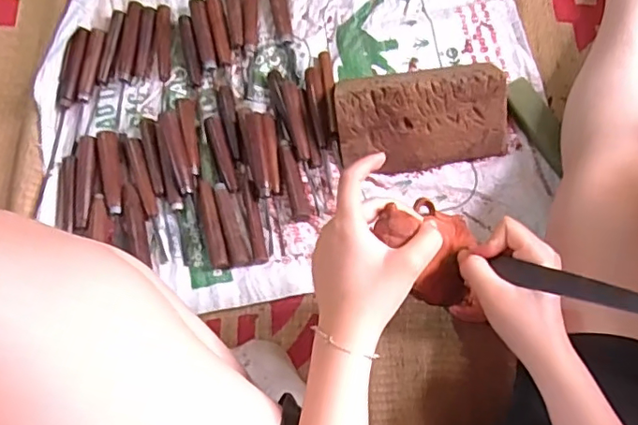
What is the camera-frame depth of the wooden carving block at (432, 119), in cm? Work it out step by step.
Opposite edges: (337, 131), (507, 109)
True span parallel to the image plane: about 21.2 cm
Span in pixels = sqrt((507 - 337)^2 + (131 - 109)^2) = 171 px
Focal length: about 550 px
Distance from the camera = focal length * true span / span in pixels = 550 * 21.2 / 171 = 68.2 cm
